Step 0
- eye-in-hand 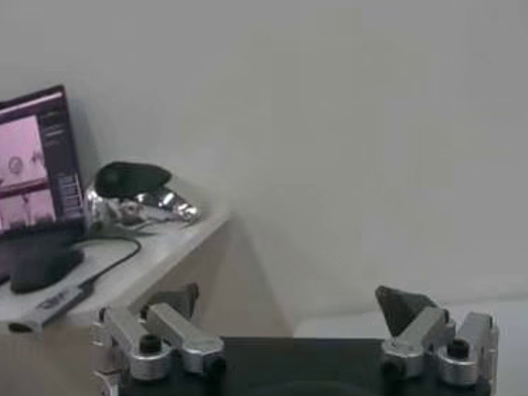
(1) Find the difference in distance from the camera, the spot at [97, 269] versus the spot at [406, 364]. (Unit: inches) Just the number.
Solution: 16.1
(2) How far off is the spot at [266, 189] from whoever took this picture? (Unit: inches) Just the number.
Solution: 29.2
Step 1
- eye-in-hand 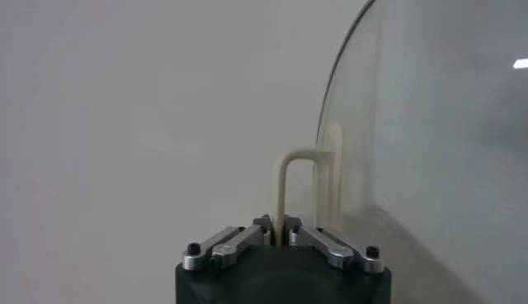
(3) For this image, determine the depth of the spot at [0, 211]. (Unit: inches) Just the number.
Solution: 20.1
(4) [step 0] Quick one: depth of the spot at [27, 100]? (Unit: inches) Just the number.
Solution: 31.7
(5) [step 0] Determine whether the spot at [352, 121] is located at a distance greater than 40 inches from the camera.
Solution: no
